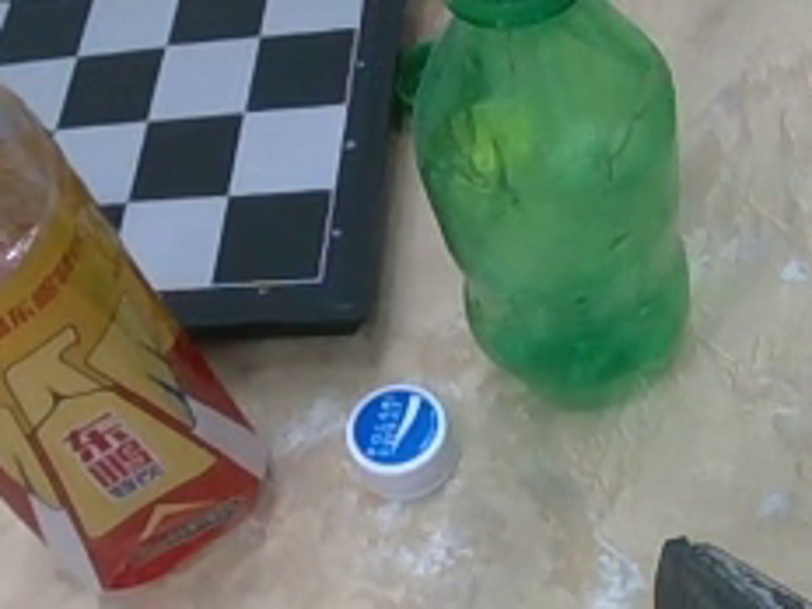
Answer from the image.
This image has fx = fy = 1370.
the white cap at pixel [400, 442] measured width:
3.0 centimeters
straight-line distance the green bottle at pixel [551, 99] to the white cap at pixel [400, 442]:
12.2 centimeters
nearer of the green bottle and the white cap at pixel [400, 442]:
The green bottle
